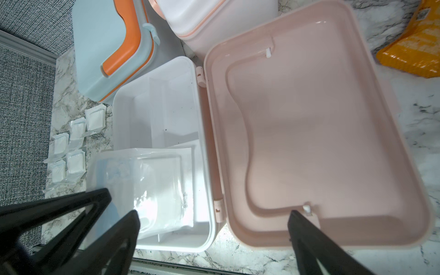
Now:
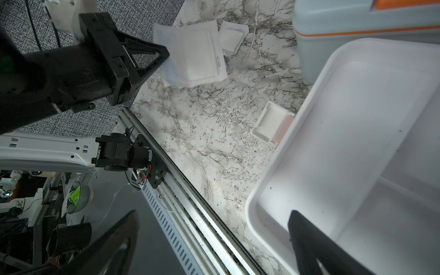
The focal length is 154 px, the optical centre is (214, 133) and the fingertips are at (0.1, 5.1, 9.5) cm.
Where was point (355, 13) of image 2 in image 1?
[103, 81]
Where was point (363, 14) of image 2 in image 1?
[106, 80]
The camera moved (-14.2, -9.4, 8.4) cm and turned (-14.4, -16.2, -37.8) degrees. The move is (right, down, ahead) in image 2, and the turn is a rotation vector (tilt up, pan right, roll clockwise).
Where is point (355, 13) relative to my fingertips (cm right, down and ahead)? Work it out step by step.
Match in image 1: (103, 81)
Lens distortion: small
With the camera's turn undone = (103, 81) rotated by (14.4, 16.2, 37.8) degrees = (211, -5)
Parallax in x = 211 - 355 = -144 px
Pixels from centre = 211 - 214 = -3 px
Depth = (focal length · move right - pixels from centre · move ahead) / parallax = (154 · (-14.2) - (-3) · 8.4) / (-144) = (-2186.8 - (-25.2)) / (-144) = -2161.6 / (-144) = 15.0 cm
Right of the camera ≈ 13.9 cm
Down from the camera ≈ -10.9 cm
Offset = (right, down, depth) - fingertips = (13.9, -10.9, 15.0) - (0.1, 5.1, 9.5) = (13.8, -16.0, 5.5) cm
Between the fingers? no
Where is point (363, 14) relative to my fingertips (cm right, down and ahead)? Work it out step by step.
Match in image 1: (106, 80)
Lens distortion: small
With the camera's turn undone = (106, 80) rotated by (14.4, 16.2, 37.8) degrees = (214, -4)
Parallax in x = 214 - 363 = -149 px
Pixels from centre = 214 - 214 = 0 px
Depth = (focal length · move right - pixels from centre · move ahead) / parallax = (154 · (-14.2) - 0 · 8.4) / (-149) = (-2186.8 - 0) / (-149) = -2186.8 / (-149) = 14.7 cm
Right of the camera ≈ 14.3 cm
Down from the camera ≈ -10.7 cm
Offset = (right, down, depth) - fingertips = (14.3, -10.7, 14.7) - (0.1, 5.1, 9.5) = (14.2, -15.8, 5.2) cm
Between the fingers? no
